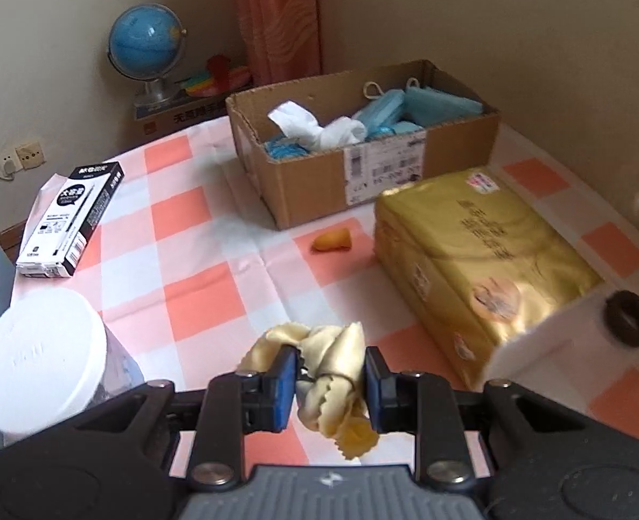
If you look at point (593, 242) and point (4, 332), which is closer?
point (4, 332)

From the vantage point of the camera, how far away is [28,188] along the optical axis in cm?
108.8

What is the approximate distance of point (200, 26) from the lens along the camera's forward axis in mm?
1028

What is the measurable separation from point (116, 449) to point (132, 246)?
306 mm

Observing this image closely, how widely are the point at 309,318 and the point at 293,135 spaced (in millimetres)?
169

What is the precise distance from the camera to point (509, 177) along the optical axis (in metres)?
0.36

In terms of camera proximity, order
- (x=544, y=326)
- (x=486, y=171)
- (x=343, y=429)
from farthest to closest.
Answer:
1. (x=486, y=171)
2. (x=544, y=326)
3. (x=343, y=429)

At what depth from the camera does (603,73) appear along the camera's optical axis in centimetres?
28.4

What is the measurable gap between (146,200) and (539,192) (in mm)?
387

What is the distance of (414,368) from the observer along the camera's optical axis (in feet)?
0.78

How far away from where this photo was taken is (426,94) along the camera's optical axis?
0.37m

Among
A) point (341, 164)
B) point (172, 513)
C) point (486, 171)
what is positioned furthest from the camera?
point (341, 164)

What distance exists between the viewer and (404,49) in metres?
0.57

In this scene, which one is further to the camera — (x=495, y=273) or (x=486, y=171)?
(x=486, y=171)

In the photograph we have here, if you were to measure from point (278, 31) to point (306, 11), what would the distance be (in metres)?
0.08

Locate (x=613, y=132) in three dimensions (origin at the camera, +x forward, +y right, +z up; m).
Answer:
(0.301, 0.287, 0.126)

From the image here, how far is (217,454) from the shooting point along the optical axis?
0.07 m

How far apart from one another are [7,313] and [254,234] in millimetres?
204

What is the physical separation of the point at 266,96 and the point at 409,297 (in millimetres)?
246

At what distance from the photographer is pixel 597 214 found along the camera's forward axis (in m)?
0.32

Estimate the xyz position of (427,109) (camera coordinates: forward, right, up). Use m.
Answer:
(0.377, 0.109, 0.153)

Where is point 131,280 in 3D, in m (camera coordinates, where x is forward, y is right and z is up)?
(0.307, -0.156, -0.017)

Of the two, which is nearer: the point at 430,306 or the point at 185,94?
the point at 430,306
